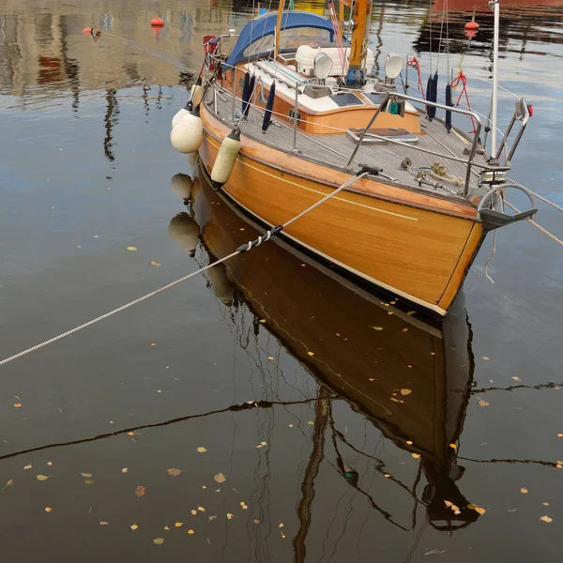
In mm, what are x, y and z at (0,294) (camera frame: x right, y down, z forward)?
(-3831, 173, 9180)

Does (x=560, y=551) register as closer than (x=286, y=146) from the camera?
Yes

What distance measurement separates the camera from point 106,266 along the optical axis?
10.1m

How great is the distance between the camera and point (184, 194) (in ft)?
44.0

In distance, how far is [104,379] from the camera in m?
7.62

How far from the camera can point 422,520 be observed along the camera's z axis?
605 cm

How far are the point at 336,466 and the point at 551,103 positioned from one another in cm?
1898

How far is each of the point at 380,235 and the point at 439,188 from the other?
101 cm

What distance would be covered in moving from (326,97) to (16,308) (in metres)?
6.19

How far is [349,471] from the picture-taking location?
6.54 metres

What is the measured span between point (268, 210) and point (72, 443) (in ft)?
18.3

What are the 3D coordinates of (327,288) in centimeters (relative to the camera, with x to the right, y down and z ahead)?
(69, 10, 1001)

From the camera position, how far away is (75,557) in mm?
5430

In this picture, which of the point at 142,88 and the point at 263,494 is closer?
the point at 263,494

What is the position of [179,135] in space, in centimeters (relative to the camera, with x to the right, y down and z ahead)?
(-201, -289, 1332)

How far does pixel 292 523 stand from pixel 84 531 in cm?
176

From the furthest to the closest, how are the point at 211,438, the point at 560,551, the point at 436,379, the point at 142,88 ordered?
the point at 142,88
the point at 436,379
the point at 211,438
the point at 560,551

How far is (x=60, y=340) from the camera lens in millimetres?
8328

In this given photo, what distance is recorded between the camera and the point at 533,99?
72.9ft

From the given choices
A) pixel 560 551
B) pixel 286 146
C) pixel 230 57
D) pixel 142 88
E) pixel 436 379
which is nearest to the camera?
pixel 560 551

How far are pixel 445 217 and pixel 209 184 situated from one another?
6.79m

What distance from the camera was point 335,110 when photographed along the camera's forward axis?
11.2 meters

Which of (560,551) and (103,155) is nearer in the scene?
(560,551)
